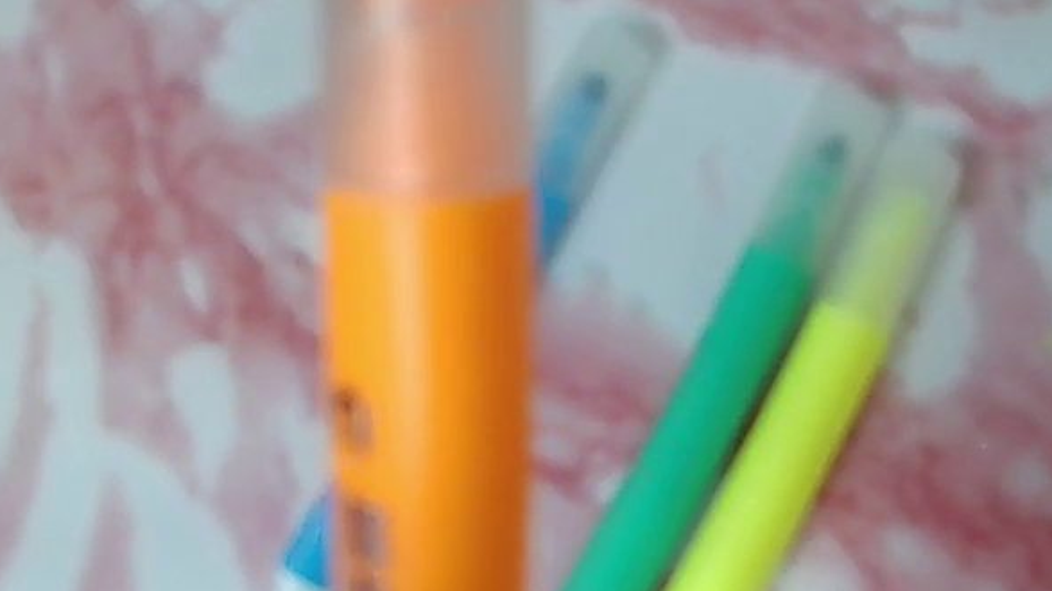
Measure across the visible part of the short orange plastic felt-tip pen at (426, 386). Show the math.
Real size: about 1.4 cm
Edges: (327, 386), (527, 386)
Apparent size = 527 - 327 = 200 px
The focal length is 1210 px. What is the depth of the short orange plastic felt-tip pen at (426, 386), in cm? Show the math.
Depth = focal length * real size / apparent size = 1210 * 1.4 / 200 = 8.5 cm
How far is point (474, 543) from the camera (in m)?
0.081
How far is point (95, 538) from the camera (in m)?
0.259
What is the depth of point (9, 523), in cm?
27.1
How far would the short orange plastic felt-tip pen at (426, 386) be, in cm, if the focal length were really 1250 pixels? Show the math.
Depth = focal length * real size / apparent size = 1250 * 1.4 / 200 = 8.8 cm
